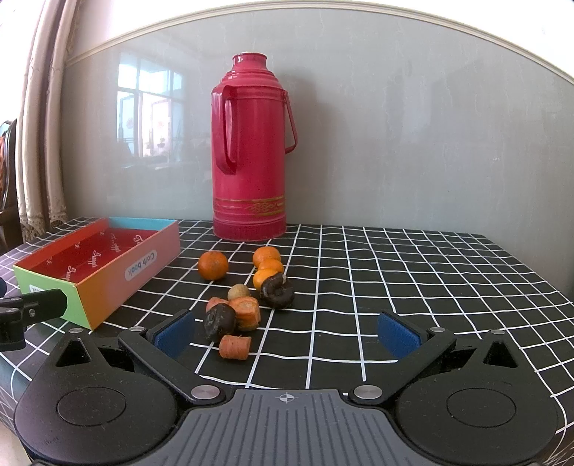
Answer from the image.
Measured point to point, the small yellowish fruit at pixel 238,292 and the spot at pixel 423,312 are 0.210 metres apart.
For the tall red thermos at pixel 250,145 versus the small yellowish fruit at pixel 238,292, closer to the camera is the small yellowish fruit.
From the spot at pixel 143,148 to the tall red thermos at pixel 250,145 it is 0.357 metres.
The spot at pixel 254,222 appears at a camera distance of 0.488 metres.
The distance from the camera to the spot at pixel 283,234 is 0.532 metres.
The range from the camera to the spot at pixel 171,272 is 0.367 metres.
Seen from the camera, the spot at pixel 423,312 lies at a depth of 0.280 metres.
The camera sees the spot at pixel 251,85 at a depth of 0.417 metres.
